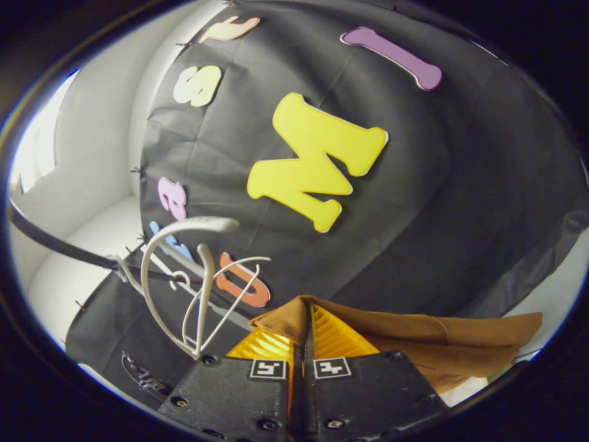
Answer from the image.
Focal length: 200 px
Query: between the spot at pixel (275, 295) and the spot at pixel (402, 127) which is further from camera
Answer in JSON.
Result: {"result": "spot at pixel (275, 295)"}
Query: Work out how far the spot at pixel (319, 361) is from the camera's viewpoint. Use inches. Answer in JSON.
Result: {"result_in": 2.6}
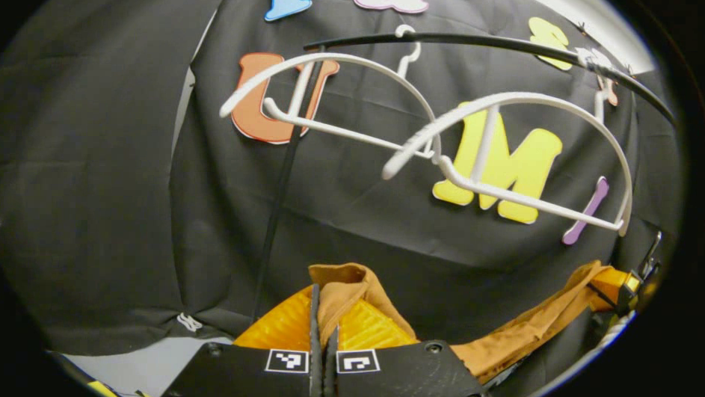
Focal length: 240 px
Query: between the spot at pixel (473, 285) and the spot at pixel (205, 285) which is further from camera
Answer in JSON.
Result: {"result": "spot at pixel (205, 285)"}
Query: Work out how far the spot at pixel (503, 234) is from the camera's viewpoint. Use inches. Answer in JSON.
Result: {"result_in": 20.9}
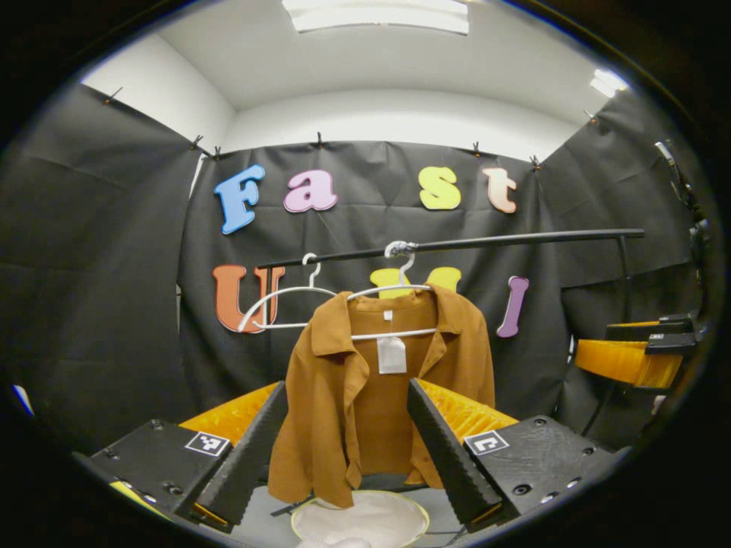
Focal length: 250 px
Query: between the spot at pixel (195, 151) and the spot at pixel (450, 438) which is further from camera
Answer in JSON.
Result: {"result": "spot at pixel (195, 151)"}
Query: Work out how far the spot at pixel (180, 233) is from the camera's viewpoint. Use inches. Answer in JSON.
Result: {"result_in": 30.0}
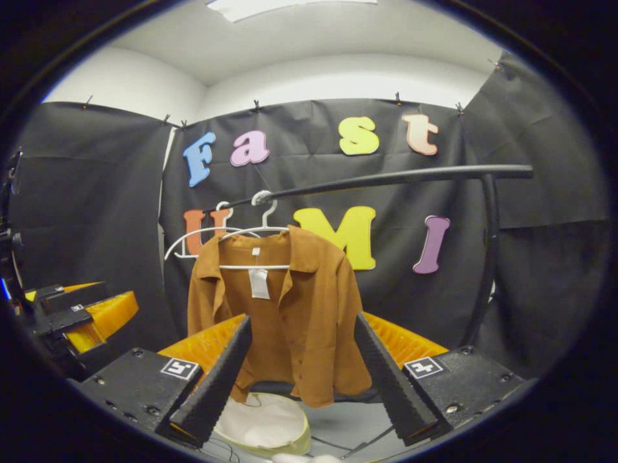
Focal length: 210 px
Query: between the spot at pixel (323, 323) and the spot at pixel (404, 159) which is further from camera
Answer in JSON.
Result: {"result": "spot at pixel (404, 159)"}
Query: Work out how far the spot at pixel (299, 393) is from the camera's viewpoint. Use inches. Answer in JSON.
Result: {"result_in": 17.2}
